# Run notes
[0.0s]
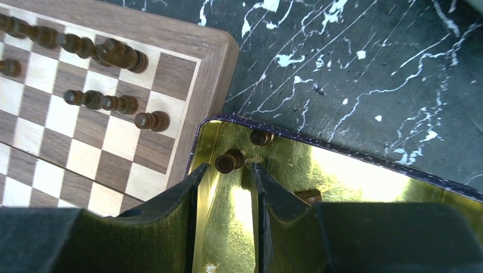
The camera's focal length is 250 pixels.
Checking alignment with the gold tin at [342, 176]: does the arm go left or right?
right
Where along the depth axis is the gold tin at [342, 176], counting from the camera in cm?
18.5
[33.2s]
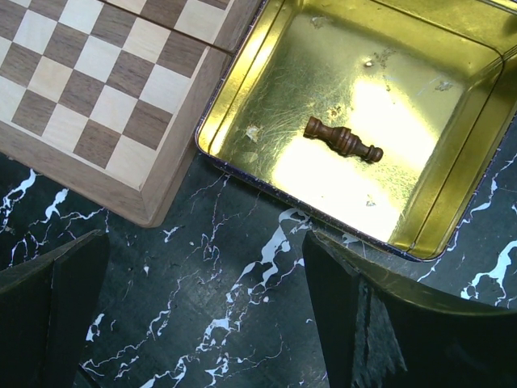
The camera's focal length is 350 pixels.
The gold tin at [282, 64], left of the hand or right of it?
right
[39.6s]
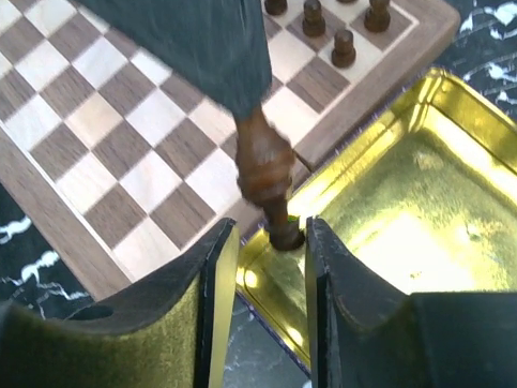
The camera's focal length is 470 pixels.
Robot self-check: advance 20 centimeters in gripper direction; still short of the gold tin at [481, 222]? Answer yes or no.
No.
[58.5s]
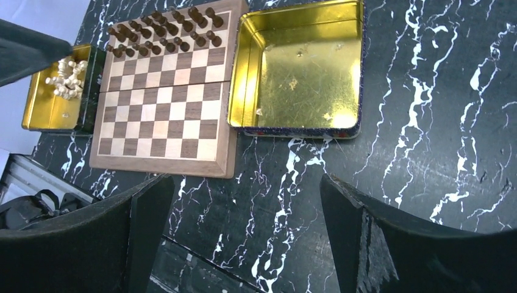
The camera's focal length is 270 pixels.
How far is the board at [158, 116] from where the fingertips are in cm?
34.0
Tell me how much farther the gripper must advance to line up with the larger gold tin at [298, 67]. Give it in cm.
25.5
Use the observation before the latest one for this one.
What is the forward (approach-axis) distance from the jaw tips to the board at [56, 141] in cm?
13.0
